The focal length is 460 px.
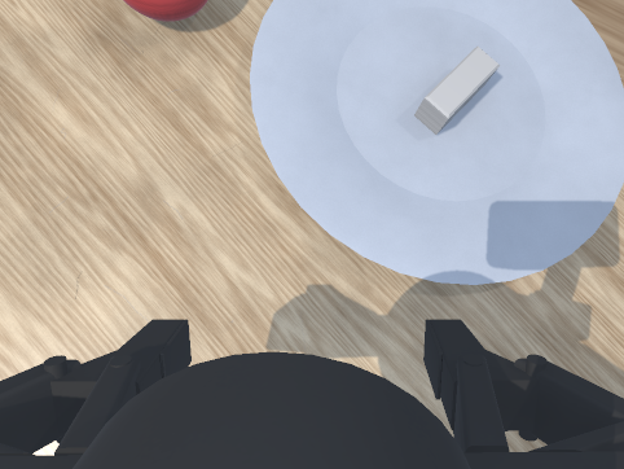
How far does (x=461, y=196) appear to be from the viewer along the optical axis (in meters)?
0.257

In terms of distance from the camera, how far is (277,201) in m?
0.253

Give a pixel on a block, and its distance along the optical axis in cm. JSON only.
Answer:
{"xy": [456, 90], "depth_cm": 24.8}

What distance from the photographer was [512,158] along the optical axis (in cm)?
26.6

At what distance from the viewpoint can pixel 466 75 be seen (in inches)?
9.89

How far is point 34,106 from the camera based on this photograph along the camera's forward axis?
10.06 inches

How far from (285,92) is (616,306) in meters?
0.227

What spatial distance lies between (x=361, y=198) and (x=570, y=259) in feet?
0.428

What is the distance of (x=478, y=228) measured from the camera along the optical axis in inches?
9.71

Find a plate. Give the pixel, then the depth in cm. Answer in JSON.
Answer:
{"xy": [491, 158], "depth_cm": 26.5}

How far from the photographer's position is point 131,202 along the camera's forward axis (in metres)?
0.247

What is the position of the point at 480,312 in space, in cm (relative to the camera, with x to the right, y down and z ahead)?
(9.3, 4.3, 24.6)

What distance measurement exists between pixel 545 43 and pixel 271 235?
218mm

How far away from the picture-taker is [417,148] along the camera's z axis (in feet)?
0.862

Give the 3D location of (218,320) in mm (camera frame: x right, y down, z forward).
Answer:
(-47, 43, 235)

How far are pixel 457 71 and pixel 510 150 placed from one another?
5.9 centimetres
